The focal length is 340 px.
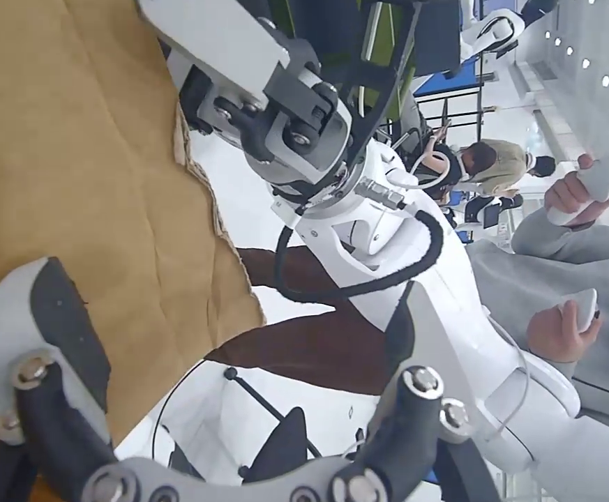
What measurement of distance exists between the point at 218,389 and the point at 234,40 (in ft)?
4.831

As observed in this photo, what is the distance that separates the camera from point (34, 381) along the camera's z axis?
2.46 inches

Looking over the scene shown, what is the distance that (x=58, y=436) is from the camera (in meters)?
0.057

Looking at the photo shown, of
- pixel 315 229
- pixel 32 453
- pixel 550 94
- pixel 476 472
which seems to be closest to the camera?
pixel 32 453

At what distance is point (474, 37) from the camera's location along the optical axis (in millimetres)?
2726

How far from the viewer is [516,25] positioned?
2515mm

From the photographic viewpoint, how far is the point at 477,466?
0.264 feet

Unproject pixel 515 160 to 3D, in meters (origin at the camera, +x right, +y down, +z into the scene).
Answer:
(1.534, -0.666, 2.742)

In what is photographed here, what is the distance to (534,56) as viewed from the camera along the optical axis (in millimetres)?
5995

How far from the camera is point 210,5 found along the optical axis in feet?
0.356

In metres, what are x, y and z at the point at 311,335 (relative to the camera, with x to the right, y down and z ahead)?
(0.016, 0.197, 0.787)

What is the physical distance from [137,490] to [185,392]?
1334mm

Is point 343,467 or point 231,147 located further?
point 231,147

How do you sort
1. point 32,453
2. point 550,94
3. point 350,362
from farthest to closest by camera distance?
point 550,94 > point 350,362 > point 32,453

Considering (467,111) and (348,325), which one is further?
(467,111)

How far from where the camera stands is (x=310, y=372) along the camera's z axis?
77.6cm

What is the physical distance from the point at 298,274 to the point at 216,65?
74.8 centimetres

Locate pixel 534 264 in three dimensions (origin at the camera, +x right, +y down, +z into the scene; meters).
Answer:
(0.480, 0.030, 0.783)

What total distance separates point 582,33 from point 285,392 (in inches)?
250.55

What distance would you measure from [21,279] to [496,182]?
319.7 cm

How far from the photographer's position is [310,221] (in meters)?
0.270

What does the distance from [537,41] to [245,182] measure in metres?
6.488

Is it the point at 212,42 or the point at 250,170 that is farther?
the point at 250,170
